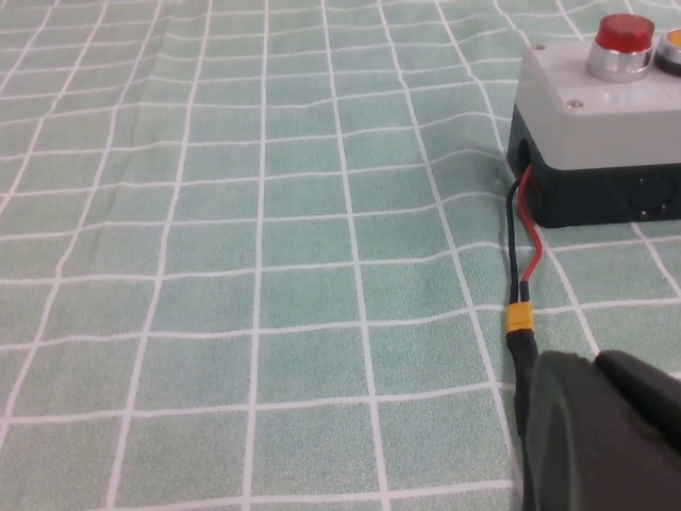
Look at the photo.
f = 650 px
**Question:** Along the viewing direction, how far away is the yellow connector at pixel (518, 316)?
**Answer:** 27.0 cm

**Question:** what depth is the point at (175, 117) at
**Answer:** 44.4 cm

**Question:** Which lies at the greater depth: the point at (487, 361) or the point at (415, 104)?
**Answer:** the point at (415, 104)

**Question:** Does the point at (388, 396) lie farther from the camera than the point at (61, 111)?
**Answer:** no

